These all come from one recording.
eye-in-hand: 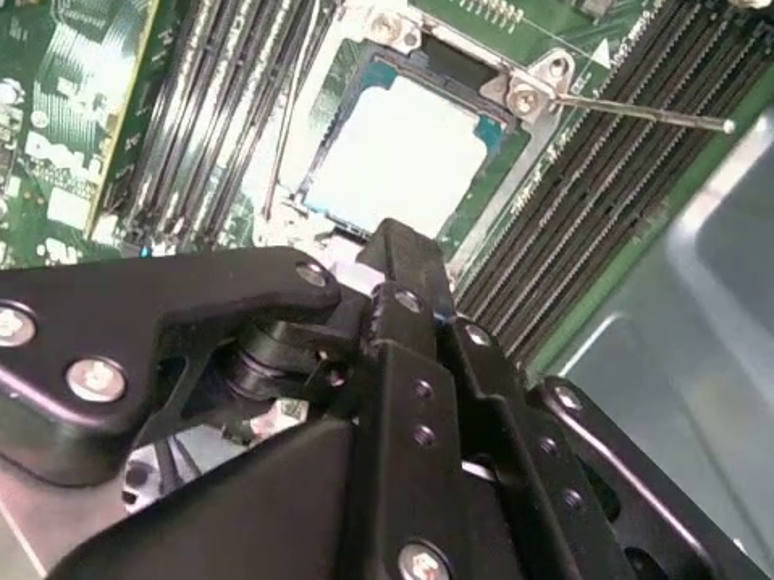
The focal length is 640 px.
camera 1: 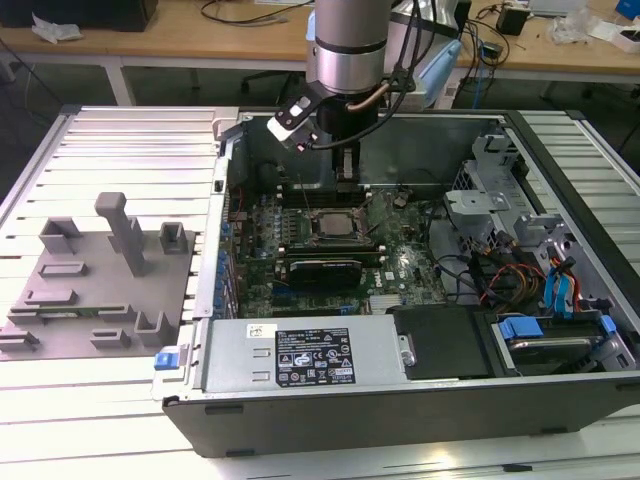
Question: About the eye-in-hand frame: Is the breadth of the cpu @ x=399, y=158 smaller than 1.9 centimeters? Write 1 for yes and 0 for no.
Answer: 0

